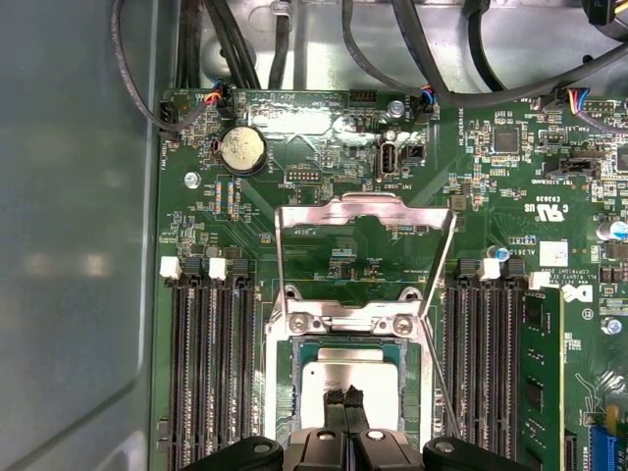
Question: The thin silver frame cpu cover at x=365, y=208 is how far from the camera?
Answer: approximately 12.7 centimetres

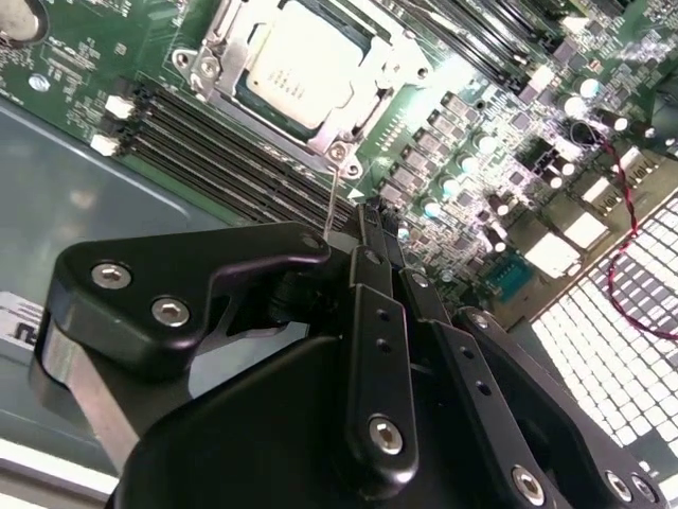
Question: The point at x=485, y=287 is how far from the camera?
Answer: approximately 24.8 centimetres

